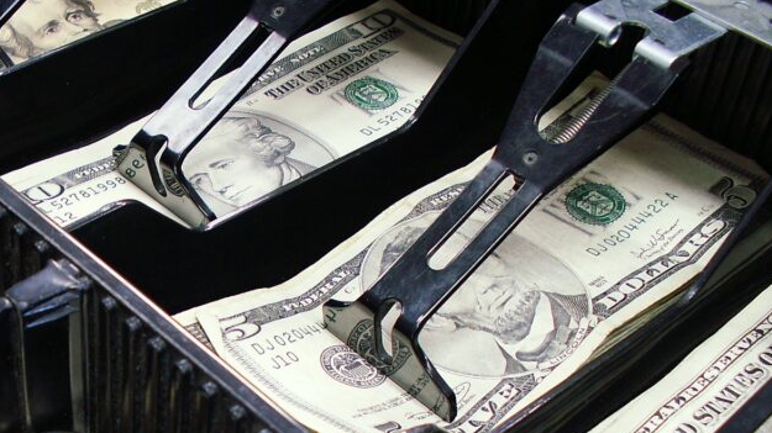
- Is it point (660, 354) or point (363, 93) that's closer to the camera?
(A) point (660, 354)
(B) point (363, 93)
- (A) point (660, 354)
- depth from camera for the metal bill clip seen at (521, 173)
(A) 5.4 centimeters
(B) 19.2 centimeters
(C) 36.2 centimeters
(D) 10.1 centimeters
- (C) 36.2 centimeters
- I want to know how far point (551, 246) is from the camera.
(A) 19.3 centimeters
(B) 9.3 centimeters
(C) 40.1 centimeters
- (C) 40.1 centimeters
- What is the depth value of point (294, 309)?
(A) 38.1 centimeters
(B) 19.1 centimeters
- (A) 38.1 centimeters
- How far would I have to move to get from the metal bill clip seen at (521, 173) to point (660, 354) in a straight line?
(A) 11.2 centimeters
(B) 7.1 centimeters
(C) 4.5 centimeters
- (C) 4.5 centimeters
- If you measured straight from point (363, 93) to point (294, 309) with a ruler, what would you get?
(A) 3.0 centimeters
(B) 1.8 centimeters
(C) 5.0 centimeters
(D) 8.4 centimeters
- (D) 8.4 centimeters
